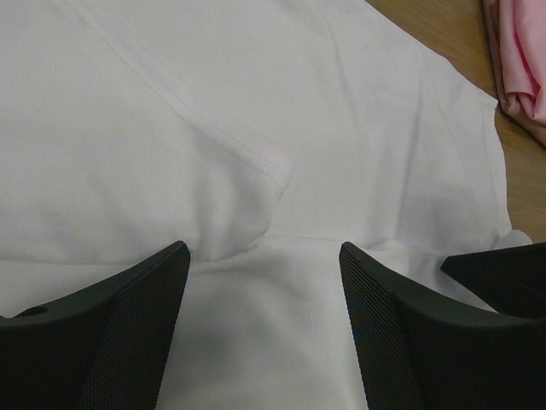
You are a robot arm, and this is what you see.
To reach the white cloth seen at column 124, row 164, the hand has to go left.
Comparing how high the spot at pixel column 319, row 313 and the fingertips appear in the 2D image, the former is lower.
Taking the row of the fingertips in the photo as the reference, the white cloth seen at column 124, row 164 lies above it.
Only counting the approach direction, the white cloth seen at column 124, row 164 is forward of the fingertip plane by 26 millimeters.
